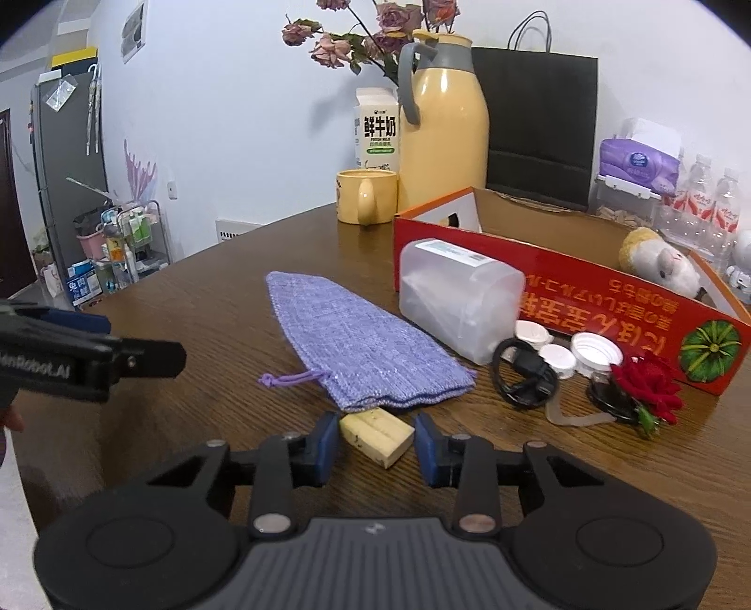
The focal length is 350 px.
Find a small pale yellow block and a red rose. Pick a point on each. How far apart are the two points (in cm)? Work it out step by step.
Small pale yellow block: at (376, 434), depth ~ 15.7 cm
Red rose: at (650, 385), depth ~ 16.2 cm
Gap in the image plane ~ 16.6 cm
Depth gap = 16.2 - 15.7 = 0.5 cm
Total distance = sqrt(gap in the image plane**2 + depth gap**2) = sqrt(16.6**2 + 0.5**2) = 16.6 cm
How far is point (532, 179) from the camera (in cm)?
50.3
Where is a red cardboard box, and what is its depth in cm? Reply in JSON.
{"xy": [587, 286], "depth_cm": 21.9}
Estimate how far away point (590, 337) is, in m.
0.228
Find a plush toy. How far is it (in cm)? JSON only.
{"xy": [657, 268], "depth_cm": 24.7}
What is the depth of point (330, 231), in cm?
48.4
